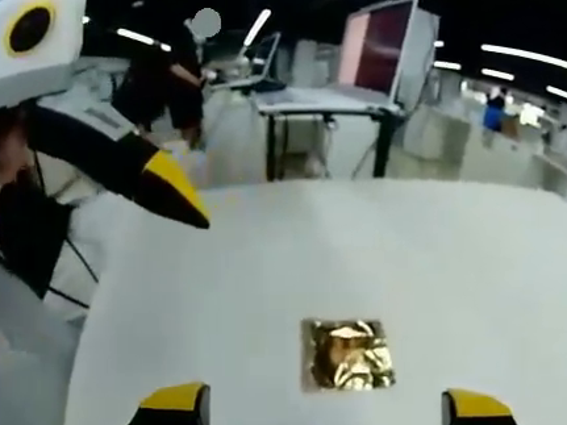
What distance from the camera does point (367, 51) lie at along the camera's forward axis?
1.809 ft

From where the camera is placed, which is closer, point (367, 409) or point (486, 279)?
point (367, 409)

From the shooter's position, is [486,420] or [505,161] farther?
[505,161]

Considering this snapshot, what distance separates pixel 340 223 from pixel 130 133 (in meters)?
0.269

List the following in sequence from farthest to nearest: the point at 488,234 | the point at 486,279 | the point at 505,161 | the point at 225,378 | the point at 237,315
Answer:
1. the point at 505,161
2. the point at 488,234
3. the point at 486,279
4. the point at 237,315
5. the point at 225,378

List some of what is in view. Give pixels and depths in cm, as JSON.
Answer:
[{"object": "gold packet", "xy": [349, 355], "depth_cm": 17.4}, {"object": "tabletop", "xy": [520, 290], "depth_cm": 22.4}]

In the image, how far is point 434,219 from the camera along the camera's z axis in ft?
1.199

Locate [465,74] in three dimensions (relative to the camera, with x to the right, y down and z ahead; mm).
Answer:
(2736, -2404, 3371)

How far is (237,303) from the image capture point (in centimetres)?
22.5

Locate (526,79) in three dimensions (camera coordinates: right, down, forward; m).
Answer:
(3.394, -2.247, 2.574)

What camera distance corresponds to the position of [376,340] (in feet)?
0.609

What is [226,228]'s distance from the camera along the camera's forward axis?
334mm

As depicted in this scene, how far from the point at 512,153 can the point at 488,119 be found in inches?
18.12

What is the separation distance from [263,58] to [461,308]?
4.289 ft

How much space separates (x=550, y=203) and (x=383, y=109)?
0.578m

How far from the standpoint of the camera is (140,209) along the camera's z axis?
391 millimetres

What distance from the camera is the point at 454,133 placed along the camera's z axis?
8.124ft

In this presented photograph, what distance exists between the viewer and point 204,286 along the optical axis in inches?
9.62
